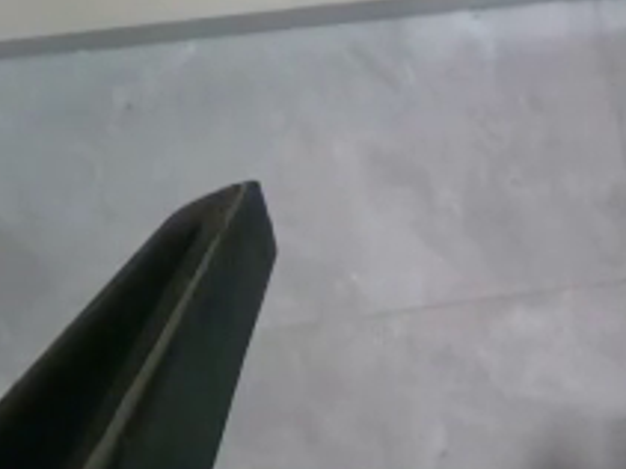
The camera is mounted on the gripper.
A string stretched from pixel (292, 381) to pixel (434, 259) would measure 14.9 cm.
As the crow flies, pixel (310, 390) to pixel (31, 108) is 33.4 cm.
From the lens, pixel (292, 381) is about 78.3 cm away.
